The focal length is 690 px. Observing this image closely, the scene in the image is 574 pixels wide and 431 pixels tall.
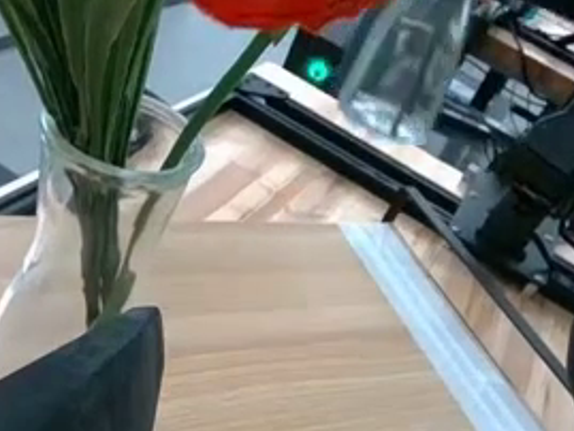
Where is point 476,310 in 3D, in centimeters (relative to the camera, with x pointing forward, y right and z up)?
(71.3, 19.9, -9.9)

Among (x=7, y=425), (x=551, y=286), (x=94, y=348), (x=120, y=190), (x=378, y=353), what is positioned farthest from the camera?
(x=551, y=286)

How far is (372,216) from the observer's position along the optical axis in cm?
79.0

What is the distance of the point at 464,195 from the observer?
2.759 ft

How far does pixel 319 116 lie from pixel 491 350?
384 mm

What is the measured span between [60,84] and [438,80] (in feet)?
0.905

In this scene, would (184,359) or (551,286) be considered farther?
(551,286)

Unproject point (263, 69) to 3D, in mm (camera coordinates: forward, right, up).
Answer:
(953, -31, 200)

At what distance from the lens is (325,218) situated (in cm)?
75.1

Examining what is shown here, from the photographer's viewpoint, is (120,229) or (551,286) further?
(551,286)

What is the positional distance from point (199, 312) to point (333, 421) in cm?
8.7

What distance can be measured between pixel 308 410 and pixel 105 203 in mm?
183

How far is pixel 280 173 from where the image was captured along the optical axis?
2.595 feet

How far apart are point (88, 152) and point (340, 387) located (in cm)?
21.5

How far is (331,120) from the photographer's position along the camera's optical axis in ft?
2.991

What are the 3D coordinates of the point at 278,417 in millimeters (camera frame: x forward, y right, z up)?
(321, -4, -94)

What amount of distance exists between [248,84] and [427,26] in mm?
537

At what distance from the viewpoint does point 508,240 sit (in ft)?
2.582

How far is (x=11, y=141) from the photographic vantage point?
7.146 feet

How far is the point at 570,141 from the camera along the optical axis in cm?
72.6

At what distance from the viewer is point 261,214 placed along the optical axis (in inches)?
28.13

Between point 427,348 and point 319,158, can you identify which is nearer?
point 427,348

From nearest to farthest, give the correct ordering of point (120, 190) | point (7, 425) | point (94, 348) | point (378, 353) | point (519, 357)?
1. point (7, 425)
2. point (94, 348)
3. point (120, 190)
4. point (378, 353)
5. point (519, 357)
